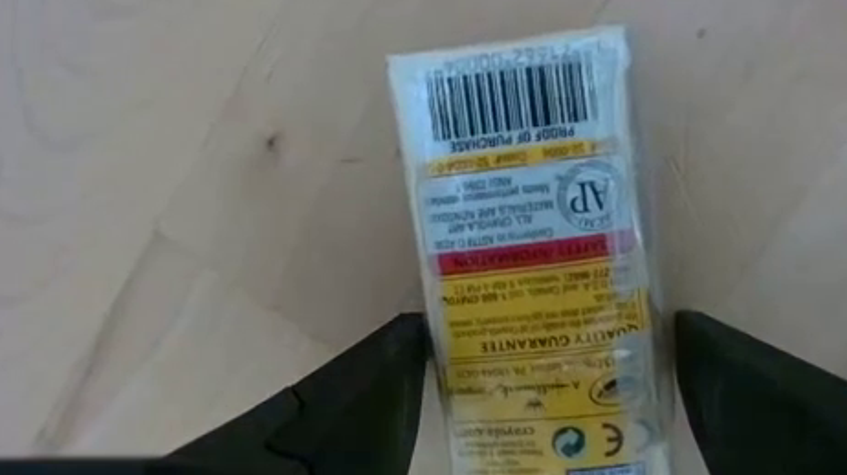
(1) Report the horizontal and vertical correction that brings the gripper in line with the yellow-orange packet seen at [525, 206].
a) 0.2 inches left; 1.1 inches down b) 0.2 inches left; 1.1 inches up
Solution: b
